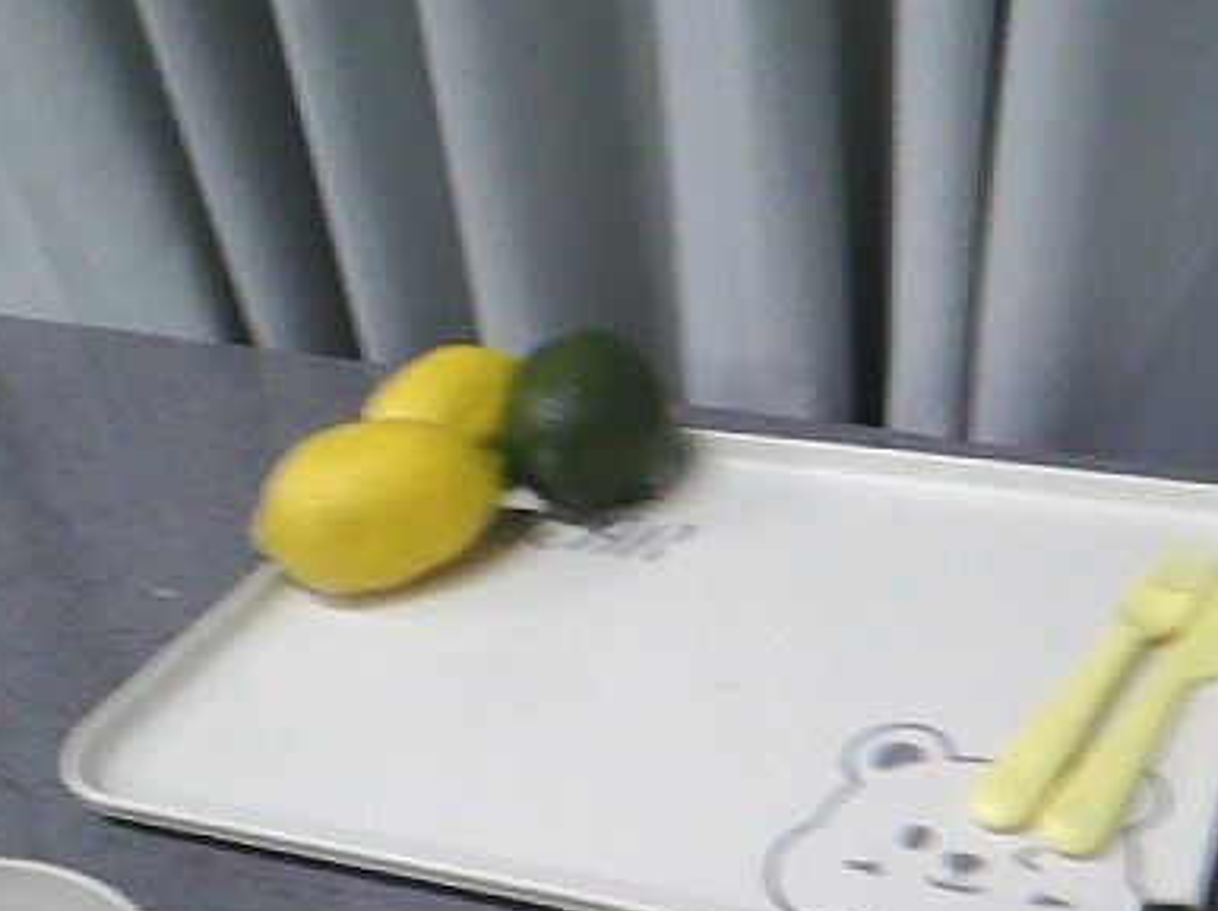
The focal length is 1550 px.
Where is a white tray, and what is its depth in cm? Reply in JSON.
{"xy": [710, 716], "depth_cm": 53.0}
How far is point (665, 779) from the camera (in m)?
0.505
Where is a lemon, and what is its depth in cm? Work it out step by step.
Position in the image: (374, 501)
Edge pixels: (257, 506), (495, 506)
Size in pixels = 495 - 257 = 238 px
Actual size: about 8.6 cm
Distance from the camera = focal length * actual size / size in pixels = 1550 * 8.6 / 238 = 56.0 cm
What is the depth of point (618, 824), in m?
0.489
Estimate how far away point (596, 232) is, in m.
0.729
